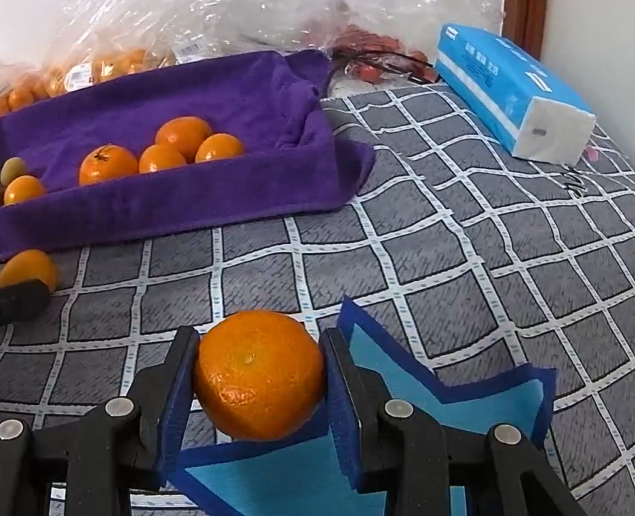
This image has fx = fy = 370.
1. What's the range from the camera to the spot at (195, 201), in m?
around 0.197 m
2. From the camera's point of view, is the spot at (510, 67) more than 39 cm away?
no
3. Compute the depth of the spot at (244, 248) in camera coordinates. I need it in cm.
around 19.5 cm
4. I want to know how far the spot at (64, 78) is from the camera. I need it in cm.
around 37.2 cm
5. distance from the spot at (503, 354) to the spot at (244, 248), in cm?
around 13.9 cm
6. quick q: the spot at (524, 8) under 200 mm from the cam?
no
